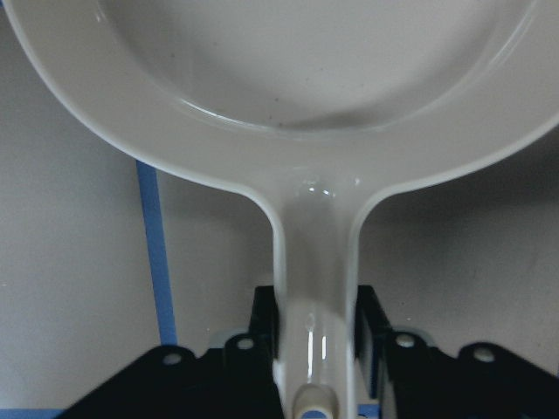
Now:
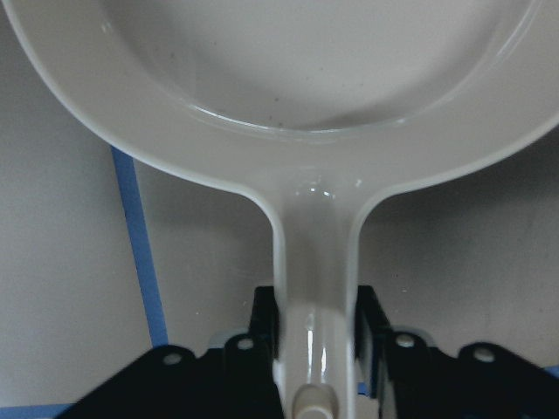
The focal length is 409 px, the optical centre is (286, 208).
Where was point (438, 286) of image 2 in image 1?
[444, 289]
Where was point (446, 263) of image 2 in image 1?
[452, 265]
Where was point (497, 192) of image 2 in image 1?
[504, 196]
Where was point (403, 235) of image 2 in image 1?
[410, 236]
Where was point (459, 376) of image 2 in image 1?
on the gripper
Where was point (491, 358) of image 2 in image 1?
on the gripper
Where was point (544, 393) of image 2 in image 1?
on the gripper
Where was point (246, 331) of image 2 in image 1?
on the gripper
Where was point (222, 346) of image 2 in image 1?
on the gripper
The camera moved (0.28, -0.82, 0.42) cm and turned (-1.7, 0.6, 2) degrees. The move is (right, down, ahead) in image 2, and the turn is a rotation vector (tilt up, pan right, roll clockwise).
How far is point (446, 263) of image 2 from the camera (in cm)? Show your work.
In image 1: (452, 265)
Lens distortion: small
Without the rotation = (452, 265) rotated by (1.7, -0.6, -2) degrees = (448, 247)
Shift in y = 247 − 263 = -16 px
Pixels from centre = 247 − 208 = 39 px
Depth = (focal length × move down − pixels from centre × move ahead) ÷ shift = (409 × (-0.82) − 39 × 0.42) ÷ (-16) = (-335.38 − 16.38) ÷ (-16) = -351.76 ÷ (-16) = 22.0 cm
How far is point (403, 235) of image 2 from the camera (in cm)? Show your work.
In image 1: (410, 236)
Lens distortion: small
Without the rotation = (410, 236) rotated by (1.7, -0.6, -2) degrees = (406, 220)
Shift in y = 220 − 235 = -15 px
Pixels from centre = 220 − 208 = 12 px
Depth = (focal length × move down − pixels from centre × move ahead) ÷ shift = (409 × (-0.82) − 12 × 0.42) ÷ (-15) = (-335.38 − 5.04) ÷ (-15) = -340.42 ÷ (-15) = 22.7 cm
